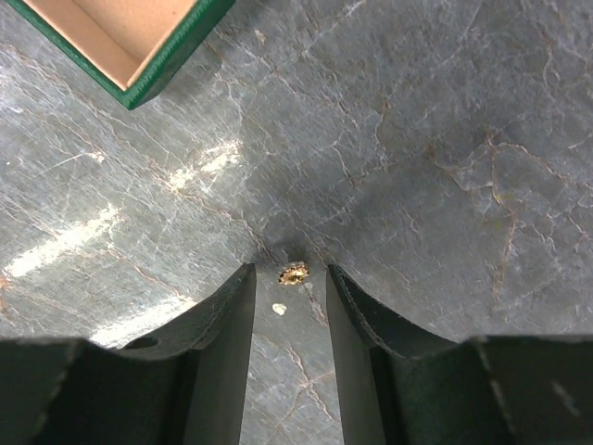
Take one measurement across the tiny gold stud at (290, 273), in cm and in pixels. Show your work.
Real span: about 1.3 cm
Endpoints: (279, 276), (308, 270)
Span in pixels = sqrt((308 - 279)^2 + (276 - 270)^2) = 30 px
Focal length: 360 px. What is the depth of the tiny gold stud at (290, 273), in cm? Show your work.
Depth = focal length * real span / span in pixels = 360 * 1.3 / 30 = 15.6 cm
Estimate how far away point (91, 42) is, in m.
0.097
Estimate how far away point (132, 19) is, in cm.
10.3
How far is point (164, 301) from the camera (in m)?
0.169
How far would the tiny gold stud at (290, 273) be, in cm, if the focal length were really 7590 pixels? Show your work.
Depth = focal length * real span / span in pixels = 7590 * 1.3 / 30 = 328.9 cm
